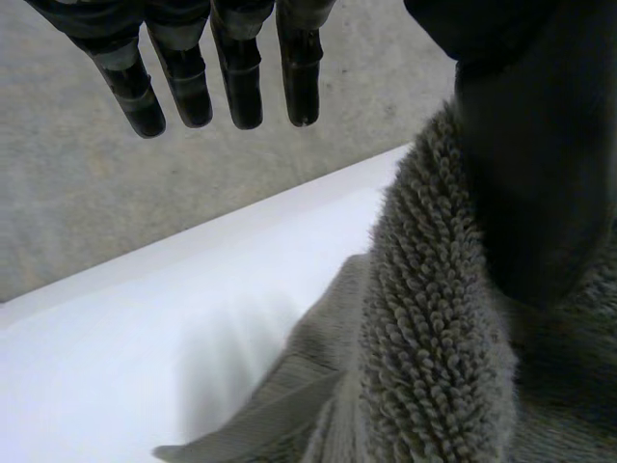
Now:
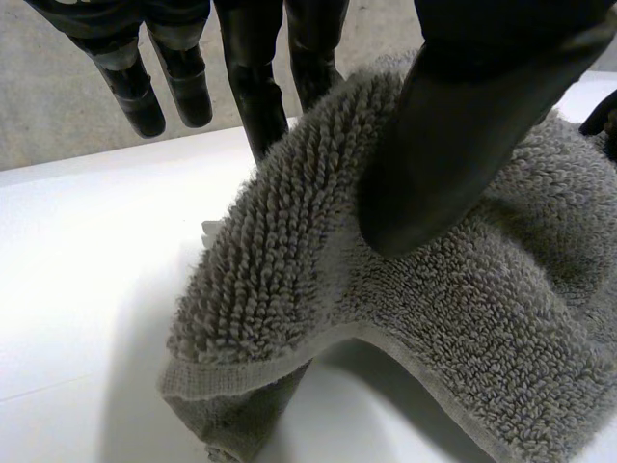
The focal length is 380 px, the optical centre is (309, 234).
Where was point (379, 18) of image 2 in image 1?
[361, 76]
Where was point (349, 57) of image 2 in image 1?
[340, 117]
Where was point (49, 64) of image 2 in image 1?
[53, 186]
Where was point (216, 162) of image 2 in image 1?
[225, 255]
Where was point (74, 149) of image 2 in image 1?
[86, 262]
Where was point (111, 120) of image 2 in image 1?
[118, 226]
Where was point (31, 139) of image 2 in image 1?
[44, 260]
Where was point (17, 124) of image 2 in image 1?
[29, 249]
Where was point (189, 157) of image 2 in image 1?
[198, 253]
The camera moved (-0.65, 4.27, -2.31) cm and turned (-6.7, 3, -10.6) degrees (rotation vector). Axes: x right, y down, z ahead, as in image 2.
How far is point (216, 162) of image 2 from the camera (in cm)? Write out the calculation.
Same point in image 1: (225, 255)
Lens distortion: small
With the camera's turn undone = (225, 255) rotated by (6.7, -3, 10.6) degrees = (205, 193)
Shift in y = 193 - 162 = 31 px
Pixels from centre = 193 - 234 = -41 px
Depth = (focal length * move down - pixels from centre * move ahead) / shift = (380 * 4.27 - (-41) * (-2.31)) / 31 = (1622.6 - 94.71) / 31 = 1527.89 / 31 = 49.3 cm
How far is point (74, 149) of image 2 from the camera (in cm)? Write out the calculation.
Same point in image 1: (86, 262)
Lens distortion: small
With the camera's turn undone = (86, 262) rotated by (6.7, -3, 10.6) degrees = (60, 173)
Shift in y = 173 - 149 = 24 px
Pixels from centre = 173 - 234 = -61 px
Depth = (focal length * move down - pixels from centre * move ahead) / shift = (380 * 4.27 - (-61) * (-2.31)) / 24 = (1622.6 - 140.91) / 24 = 1481.69 / 24 = 61.7 cm
